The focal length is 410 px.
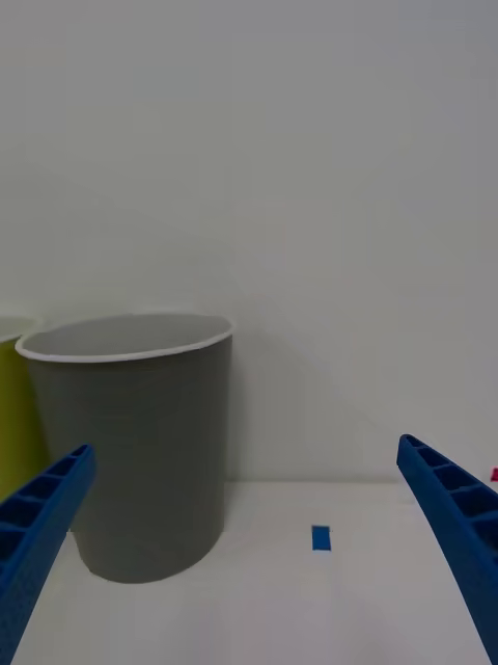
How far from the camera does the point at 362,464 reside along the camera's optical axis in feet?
1.733

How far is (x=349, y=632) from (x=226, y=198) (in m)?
0.432

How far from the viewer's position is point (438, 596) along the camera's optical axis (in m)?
0.355

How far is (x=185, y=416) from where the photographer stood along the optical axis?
352 millimetres

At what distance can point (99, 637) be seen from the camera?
1.076 feet

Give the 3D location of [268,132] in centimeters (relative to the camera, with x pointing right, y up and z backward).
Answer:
(2.6, 22.2, -44.3)

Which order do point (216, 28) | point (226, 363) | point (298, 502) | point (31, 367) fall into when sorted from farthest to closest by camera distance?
1. point (298, 502)
2. point (216, 28)
3. point (226, 363)
4. point (31, 367)

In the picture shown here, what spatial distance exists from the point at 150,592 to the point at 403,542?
0.257 metres

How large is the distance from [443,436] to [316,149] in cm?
37.9

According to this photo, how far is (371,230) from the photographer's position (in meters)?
0.458

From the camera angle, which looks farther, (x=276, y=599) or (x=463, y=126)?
(x=463, y=126)

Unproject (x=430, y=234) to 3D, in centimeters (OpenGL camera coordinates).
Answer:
(20.8, 11.3, -45.4)

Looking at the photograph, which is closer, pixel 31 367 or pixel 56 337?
pixel 31 367

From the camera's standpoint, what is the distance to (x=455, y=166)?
1.430 ft

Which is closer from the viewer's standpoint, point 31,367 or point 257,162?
point 31,367

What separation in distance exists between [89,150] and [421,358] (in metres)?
0.460

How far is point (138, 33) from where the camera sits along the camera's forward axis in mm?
431

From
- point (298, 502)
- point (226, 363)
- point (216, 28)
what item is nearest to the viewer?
point (226, 363)

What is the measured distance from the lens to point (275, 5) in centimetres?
41.3

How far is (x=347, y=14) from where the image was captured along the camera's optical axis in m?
0.410

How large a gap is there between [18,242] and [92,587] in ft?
1.292

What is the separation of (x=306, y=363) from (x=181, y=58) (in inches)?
14.47

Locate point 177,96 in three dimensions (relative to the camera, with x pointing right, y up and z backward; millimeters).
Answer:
(-73, 262, -442)
